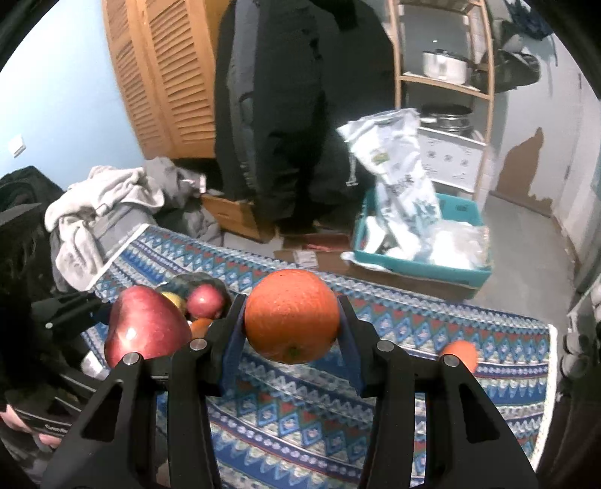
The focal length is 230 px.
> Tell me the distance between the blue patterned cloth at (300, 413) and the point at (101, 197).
30.2 in
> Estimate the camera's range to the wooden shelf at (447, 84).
16.3 in
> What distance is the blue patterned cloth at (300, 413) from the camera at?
10.5 in
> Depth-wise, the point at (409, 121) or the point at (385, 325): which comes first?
the point at (385, 325)
